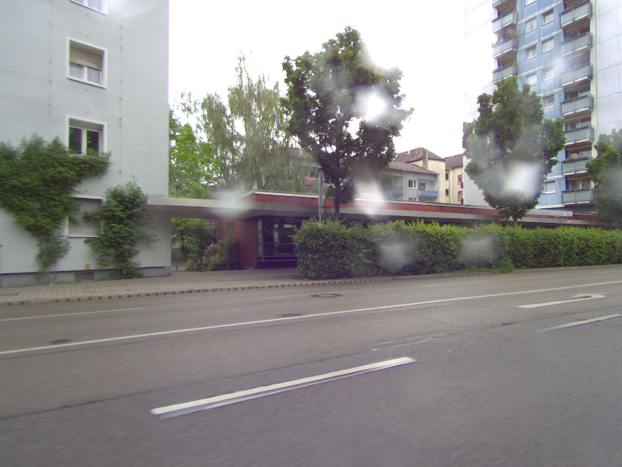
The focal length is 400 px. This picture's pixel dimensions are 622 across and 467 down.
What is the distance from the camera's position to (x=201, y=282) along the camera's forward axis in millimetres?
13619

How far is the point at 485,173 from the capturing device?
2443 cm

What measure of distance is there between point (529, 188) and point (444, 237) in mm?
9471

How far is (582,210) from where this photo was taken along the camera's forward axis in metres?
35.5

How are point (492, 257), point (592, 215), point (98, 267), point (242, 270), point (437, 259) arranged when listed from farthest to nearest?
point (592, 215), point (492, 257), point (437, 259), point (242, 270), point (98, 267)

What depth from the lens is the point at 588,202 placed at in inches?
1456

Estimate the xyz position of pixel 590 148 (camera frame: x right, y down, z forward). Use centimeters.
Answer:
(2569, -750, 3673)

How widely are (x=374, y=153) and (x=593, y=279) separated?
9140mm

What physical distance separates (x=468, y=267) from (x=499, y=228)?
3.43 meters

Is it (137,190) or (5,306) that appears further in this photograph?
(137,190)

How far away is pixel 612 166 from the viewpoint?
98.8ft

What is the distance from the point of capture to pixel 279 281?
14.2m

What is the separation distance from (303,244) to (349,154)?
513 centimetres

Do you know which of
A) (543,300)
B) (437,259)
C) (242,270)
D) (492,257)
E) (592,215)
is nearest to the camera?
(543,300)

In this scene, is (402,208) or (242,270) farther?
(402,208)

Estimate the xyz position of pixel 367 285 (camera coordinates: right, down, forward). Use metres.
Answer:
(1.84, 1.62, 12.93)

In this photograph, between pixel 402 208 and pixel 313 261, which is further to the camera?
pixel 402 208

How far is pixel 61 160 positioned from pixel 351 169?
11000mm

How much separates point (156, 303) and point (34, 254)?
7.25 meters

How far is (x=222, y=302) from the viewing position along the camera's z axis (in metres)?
9.49

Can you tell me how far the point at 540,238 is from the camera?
2345 cm

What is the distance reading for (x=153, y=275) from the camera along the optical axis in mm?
15909

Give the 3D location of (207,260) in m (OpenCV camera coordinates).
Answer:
(-5.71, 1.42, 22.03)
